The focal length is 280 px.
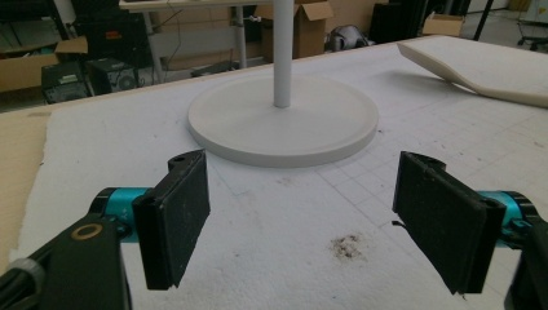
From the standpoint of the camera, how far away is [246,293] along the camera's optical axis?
15.1 cm

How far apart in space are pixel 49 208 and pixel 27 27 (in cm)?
296.1

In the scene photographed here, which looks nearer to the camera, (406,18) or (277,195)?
(277,195)

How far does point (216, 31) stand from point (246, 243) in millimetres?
1961

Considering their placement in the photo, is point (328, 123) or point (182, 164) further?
point (328, 123)

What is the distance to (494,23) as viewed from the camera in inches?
151.93

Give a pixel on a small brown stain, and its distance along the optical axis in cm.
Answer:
(348,246), 17.5 cm

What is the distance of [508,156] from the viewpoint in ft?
0.828

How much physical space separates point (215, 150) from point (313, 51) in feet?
7.408

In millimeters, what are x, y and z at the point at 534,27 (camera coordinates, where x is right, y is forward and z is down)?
(3260, 3503, -1597)

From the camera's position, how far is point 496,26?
3754 mm

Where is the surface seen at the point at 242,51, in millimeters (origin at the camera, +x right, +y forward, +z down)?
(-222, 1954, -726)

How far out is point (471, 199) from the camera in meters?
0.067

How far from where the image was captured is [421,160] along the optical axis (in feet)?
0.298

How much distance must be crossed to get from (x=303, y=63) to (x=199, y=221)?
43.5cm

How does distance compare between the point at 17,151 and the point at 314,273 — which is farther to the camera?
the point at 17,151

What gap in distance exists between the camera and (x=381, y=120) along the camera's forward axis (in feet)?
1.024

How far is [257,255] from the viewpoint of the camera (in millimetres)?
171
